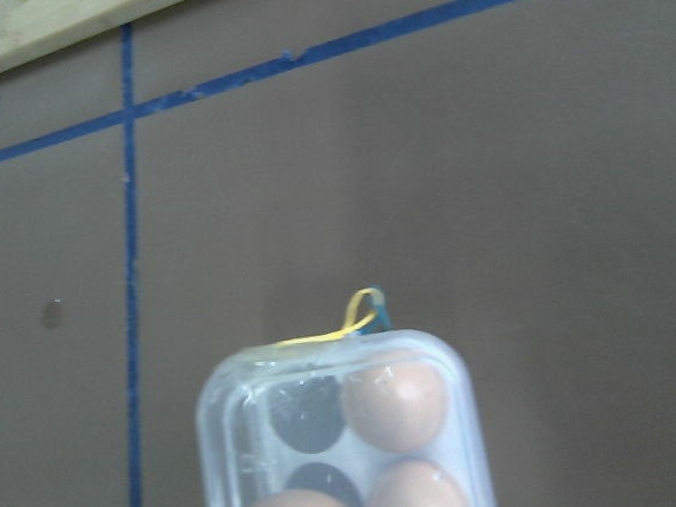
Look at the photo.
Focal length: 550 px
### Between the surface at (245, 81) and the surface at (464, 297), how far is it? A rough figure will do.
About 18 cm.

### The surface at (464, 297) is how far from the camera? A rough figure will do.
About 26 cm.

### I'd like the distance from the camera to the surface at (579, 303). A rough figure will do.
About 24 cm.

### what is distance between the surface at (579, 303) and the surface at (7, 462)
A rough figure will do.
About 39 cm.

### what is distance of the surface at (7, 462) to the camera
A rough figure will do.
About 38 cm.

